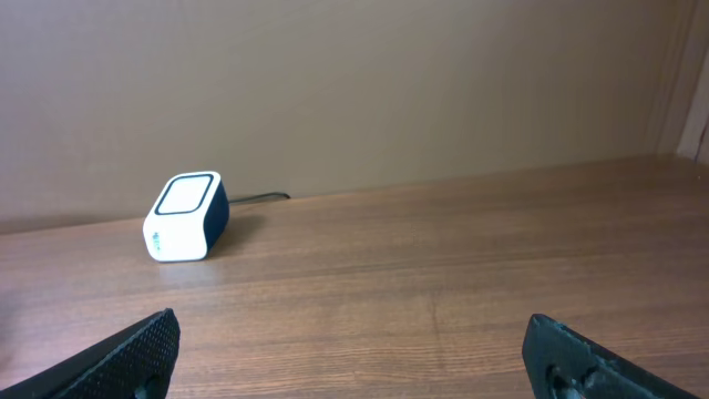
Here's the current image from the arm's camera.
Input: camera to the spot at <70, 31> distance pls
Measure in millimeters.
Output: About 531 millimeters.
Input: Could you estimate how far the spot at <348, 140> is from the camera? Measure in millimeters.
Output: About 605 millimeters.
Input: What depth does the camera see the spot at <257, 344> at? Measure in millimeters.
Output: About 341 millimeters.
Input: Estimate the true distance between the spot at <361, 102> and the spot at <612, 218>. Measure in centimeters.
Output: About 38.4 centimeters.
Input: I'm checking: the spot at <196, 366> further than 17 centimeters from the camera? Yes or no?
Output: Yes.
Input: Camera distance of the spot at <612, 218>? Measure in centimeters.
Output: About 45.6 centimeters.
